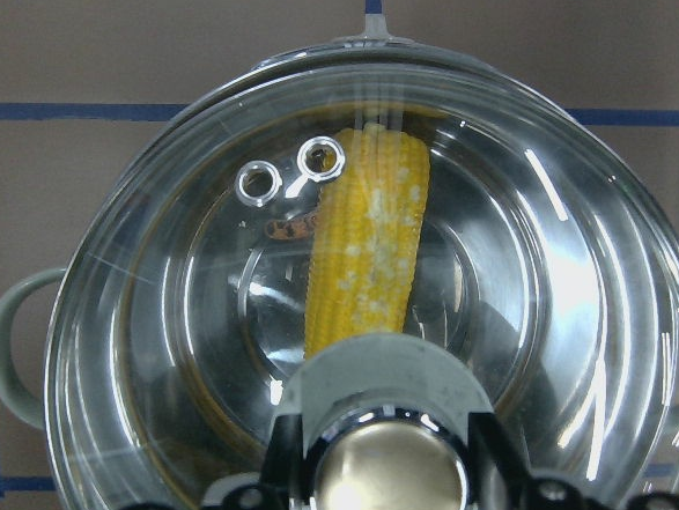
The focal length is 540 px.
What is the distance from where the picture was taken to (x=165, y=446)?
9.42 inches

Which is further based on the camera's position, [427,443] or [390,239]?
[390,239]

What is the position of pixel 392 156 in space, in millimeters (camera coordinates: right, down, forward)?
(24, -44, 242)

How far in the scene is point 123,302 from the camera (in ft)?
0.74

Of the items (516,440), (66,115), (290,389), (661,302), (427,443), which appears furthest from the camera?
(66,115)

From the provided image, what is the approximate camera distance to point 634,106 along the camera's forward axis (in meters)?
0.33

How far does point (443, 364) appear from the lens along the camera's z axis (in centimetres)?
16.3

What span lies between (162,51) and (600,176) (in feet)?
0.82

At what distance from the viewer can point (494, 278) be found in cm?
27.9

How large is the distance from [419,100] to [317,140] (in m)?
0.05

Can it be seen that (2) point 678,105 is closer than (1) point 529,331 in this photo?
No

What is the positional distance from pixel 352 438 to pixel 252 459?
0.13m

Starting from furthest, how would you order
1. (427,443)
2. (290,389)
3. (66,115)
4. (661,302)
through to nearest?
(66,115)
(661,302)
(290,389)
(427,443)

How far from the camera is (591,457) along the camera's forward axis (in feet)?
0.76

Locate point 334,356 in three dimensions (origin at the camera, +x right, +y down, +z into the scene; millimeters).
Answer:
(-1, 32, 169)

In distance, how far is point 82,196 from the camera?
0.33m

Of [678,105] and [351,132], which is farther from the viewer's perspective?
[678,105]

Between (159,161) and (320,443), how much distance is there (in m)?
0.12

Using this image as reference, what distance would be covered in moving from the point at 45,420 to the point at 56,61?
21.7cm

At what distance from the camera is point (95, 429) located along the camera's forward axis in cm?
21.4

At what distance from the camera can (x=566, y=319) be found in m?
0.26

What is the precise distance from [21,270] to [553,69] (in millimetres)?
349

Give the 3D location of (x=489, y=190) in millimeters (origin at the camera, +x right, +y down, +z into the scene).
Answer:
(72, -31, 257)
